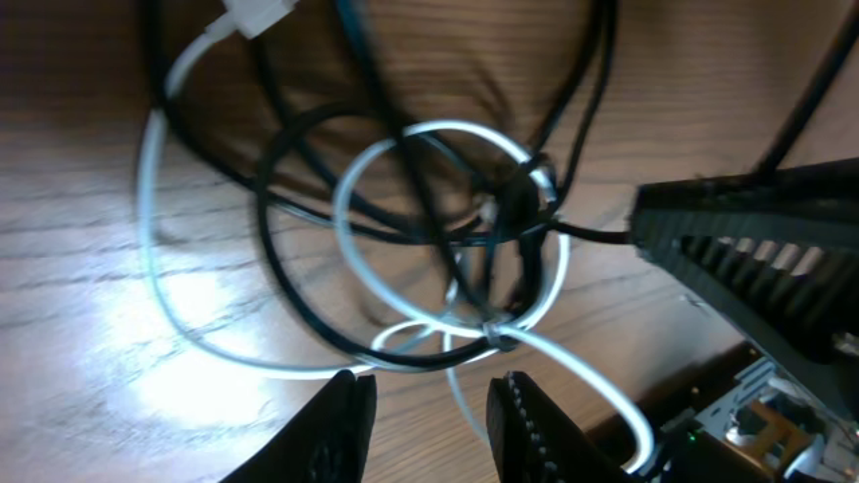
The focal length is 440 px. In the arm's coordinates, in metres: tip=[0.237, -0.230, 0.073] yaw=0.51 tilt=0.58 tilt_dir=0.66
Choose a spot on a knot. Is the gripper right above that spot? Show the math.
Knot: at (503, 329)
Going straight down, the gripper lands at: (307, 263)
Error right in the image ≈ 0.080 m
Error up in the image ≈ -0.045 m
Image right, in the arm's axes = (cos(yaw), sin(yaw)) = (cos(0.51), sin(0.51)) = (0.873, 0.488)
Image up, in the arm's axes = (-sin(yaw), cos(yaw)) = (-0.488, 0.873)
Move = error right × image right + error up × image up = 0.080 × (0.873, 0.488) + (-0.045) × (-0.488, 0.873) = (0.092, 0.000) m
Target = tip + move = (0.237, -0.230) + (0.092, 0.000) = (0.329, -0.230) m
Distance to move = √(0.092² + 0.000²) = 0.092 m
Lined up (within 0.02 m)? 0.092 ≥ 0.02, so no
